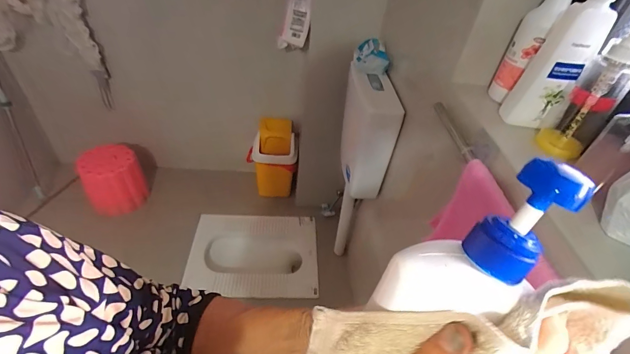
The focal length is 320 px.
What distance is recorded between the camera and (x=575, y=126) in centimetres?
45.1

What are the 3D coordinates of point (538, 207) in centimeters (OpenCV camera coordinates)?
(11.7, 1.6, 16.7)

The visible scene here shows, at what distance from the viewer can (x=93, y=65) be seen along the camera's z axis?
4.541 ft

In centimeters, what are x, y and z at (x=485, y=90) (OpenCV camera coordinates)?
(33.6, -17.1, 62.8)

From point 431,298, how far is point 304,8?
1.128 m

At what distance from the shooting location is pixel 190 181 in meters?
1.706

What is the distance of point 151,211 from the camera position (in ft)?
5.078

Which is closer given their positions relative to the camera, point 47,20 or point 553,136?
point 553,136

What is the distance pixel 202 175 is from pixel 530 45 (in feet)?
5.184

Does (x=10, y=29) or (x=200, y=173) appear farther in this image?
(x=200, y=173)

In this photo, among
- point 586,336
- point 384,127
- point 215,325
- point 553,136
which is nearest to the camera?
point 586,336

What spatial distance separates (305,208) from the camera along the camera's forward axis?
5.433 feet

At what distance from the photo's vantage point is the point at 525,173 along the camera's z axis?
6.63 inches

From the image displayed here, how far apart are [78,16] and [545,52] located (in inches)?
61.05

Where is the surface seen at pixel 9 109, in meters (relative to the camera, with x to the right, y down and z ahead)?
(-1.314, -0.292, 1.401)

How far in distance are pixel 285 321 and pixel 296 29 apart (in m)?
1.079

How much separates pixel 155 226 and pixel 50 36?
871 millimetres

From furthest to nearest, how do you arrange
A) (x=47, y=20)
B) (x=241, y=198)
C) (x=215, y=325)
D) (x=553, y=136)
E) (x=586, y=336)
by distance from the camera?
(x=241, y=198) → (x=47, y=20) → (x=553, y=136) → (x=215, y=325) → (x=586, y=336)

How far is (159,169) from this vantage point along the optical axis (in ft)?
5.755

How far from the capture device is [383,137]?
0.948 metres

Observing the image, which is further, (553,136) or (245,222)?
(245,222)

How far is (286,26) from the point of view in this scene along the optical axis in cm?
115.3

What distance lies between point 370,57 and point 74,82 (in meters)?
1.340
